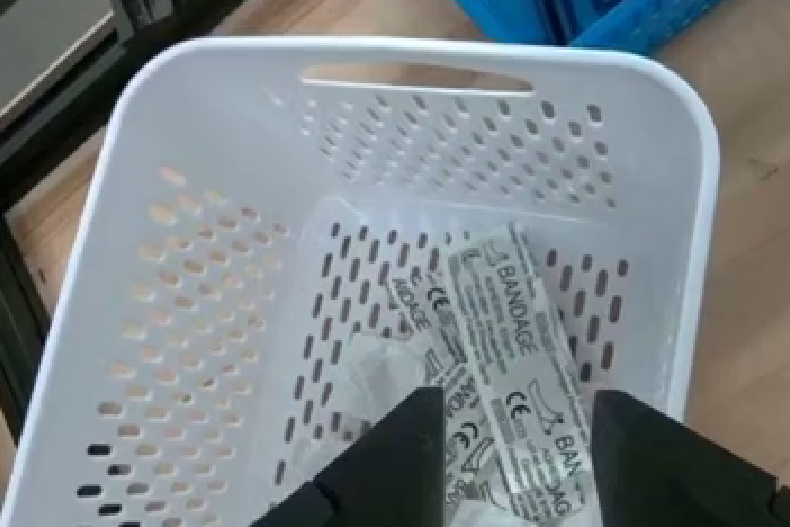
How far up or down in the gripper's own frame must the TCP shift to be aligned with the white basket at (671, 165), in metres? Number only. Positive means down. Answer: -0.029
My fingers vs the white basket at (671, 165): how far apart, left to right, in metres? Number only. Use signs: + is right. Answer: +0.040
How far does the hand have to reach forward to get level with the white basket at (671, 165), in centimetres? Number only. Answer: 7.0
